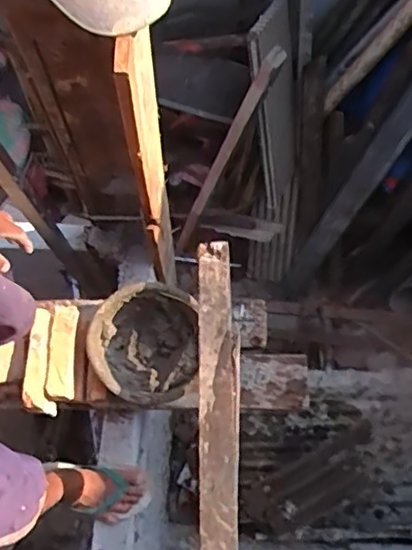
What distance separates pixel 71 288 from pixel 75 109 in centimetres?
85.6

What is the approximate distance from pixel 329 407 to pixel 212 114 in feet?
4.48

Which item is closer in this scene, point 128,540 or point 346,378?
point 128,540

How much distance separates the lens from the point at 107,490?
1.30 meters

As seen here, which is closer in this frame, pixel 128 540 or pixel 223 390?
pixel 223 390

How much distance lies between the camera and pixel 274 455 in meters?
2.54

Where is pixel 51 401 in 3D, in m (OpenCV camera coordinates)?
(-0.307, 0.251, 1.191)

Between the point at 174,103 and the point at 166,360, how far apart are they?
1496 mm

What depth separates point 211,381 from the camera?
1.04 m

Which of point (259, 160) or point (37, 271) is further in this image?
point (259, 160)

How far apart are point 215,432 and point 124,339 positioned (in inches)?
15.14

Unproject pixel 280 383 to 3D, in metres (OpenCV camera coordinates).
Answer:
(0.164, 0.241, 1.350)

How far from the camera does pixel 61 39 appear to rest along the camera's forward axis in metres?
0.88

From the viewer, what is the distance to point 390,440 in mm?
2512

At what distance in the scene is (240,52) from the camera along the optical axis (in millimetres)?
2123

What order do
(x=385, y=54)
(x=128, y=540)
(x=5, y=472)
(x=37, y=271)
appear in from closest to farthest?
(x=5, y=472) < (x=128, y=540) < (x=37, y=271) < (x=385, y=54)

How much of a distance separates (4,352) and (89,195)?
0.42 metres

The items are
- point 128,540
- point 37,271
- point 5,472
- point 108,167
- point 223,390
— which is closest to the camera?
point 5,472

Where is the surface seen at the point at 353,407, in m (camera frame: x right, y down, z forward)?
(0.627, 0.559, 2.590)

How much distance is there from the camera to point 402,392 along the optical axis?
2.56 metres

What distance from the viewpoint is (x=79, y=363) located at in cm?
128.3

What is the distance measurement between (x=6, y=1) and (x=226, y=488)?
81.2 cm

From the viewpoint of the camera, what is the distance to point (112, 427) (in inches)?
53.72
